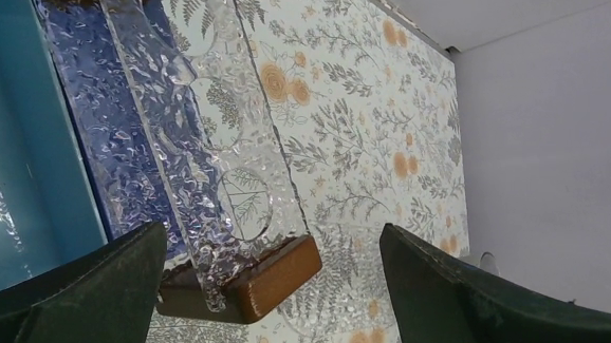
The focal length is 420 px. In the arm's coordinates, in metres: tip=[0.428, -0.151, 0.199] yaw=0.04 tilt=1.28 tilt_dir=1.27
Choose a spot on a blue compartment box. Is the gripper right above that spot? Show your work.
Blue compartment box: pixel (23, 216)
Where the gripper would land: (201, 241)
Offset right in the image ~ -0.033 m
Offset up in the image ~ 0.020 m
Image right, in the arm's axes = (cos(yaw), sin(yaw)) = (cos(0.04), sin(0.04)) = (0.999, 0.040)
Image up, in the arm's axes = (-sin(yaw), cos(yaw)) = (-0.040, 0.999)
Move = offset right * image right + offset up * image up = -0.033 * (0.999, 0.040) + 0.020 * (-0.040, 0.999) = (-0.034, 0.019) m
Goal = tip + move = (0.428, -0.151) + (-0.034, 0.019) = (0.394, -0.132) m
Distance to move = sqrt((-0.034)**2 + 0.019**2) = 0.039 m
Lined up (within 0.02 m)? 0.039 >= 0.02, so no
